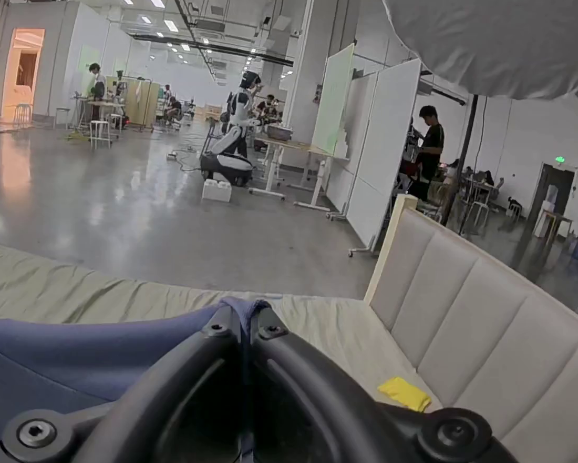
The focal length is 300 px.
Give me the depth of pixel 325,279.
Options: 2.18 m | 3.61 m | 1.32 m | 5.98 m
2.18 m
Depth of pixel 335,182 from the viewer?
Options: 3.97 m | 6.27 m
3.97 m
i need the depth for pixel 472,73
Options: 0.75 m | 1.09 m
0.75 m
Of pixel 116,62 and pixel 370,168, which lies nearer to the camera?
Options: pixel 116,62 | pixel 370,168
pixel 370,168
Where along the depth axis is pixel 130,109, counting from the camera?
Options: 23.27 m | 5.67 m | 11.49 m
5.67 m
Distance of pixel 370,168 relative to pixel 116,62?
Options: 6.34 m | 29.26 m | 13.62 m | 2.95 m
6.34 m
what is distance of pixel 356,233 to the camera
Options: 2.26 m | 1.06 m | 1.55 m | 3.30 m
3.30 m
From pixel 335,182, how far is pixel 130,109?
Options: 15.82 m | 4.98 m | 7.32 m | 10.76 m
4.98 m
